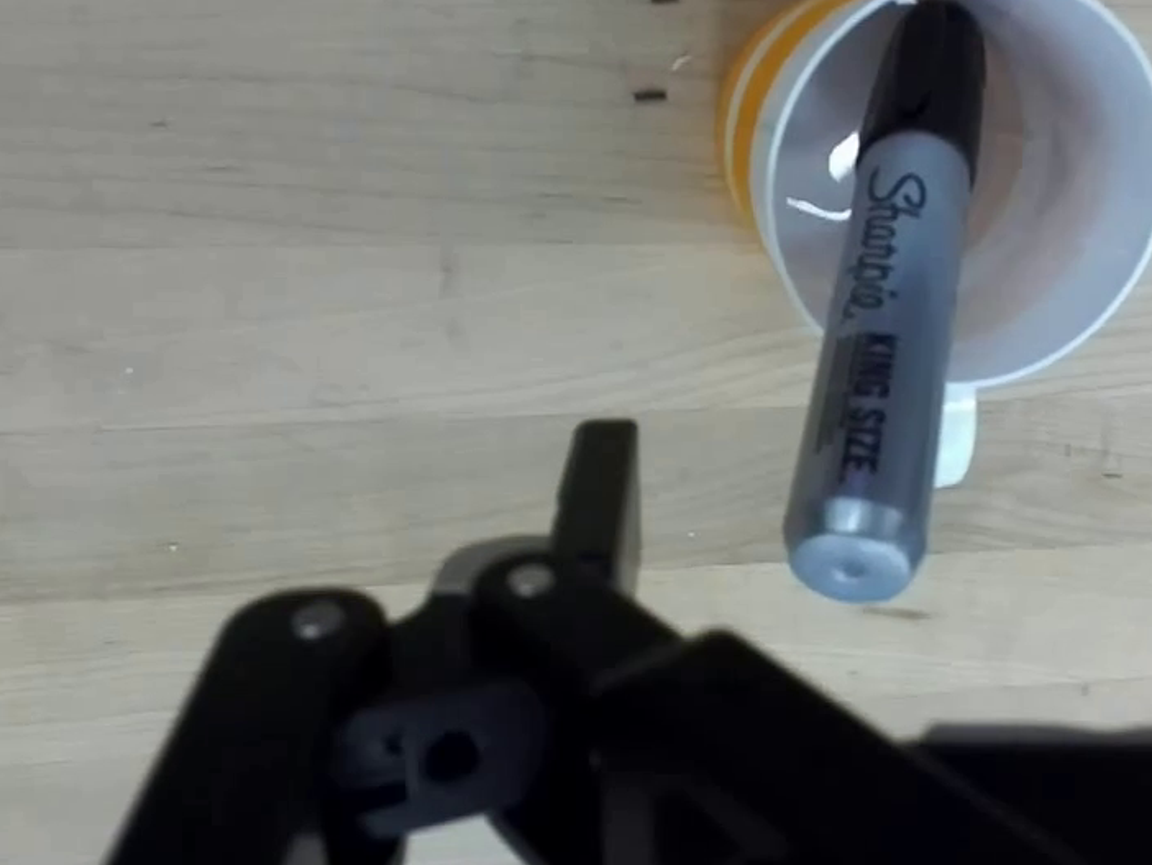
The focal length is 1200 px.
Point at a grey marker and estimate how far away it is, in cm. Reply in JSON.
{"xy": [868, 448], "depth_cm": 17.1}
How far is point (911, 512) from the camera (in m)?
0.168
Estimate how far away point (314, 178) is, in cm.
26.5
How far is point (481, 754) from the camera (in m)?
0.115
